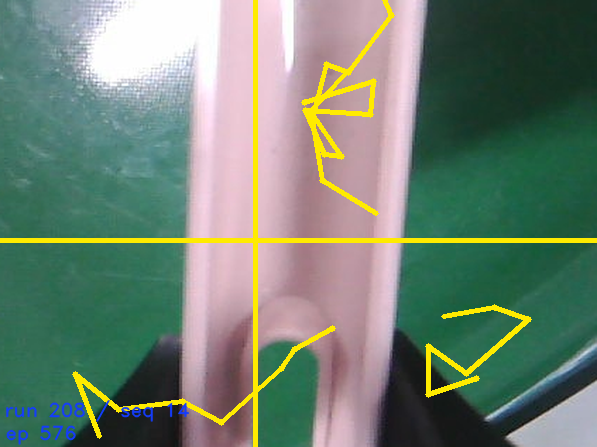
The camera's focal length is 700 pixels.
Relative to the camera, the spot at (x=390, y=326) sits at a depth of 10.7 centimeters.
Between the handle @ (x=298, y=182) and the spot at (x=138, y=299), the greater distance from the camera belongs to the spot at (x=138, y=299).
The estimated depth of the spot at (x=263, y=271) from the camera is 11.5 centimeters.
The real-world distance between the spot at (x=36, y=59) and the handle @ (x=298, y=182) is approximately 10.5 centimeters.
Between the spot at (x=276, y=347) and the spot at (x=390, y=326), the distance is 11.5 centimeters.
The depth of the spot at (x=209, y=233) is 10.9 centimeters.
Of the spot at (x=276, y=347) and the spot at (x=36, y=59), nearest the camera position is the spot at (x=36, y=59).
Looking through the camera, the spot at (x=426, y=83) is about 18.0 centimeters away.
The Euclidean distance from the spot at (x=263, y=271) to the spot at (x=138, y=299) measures 12.2 centimeters.
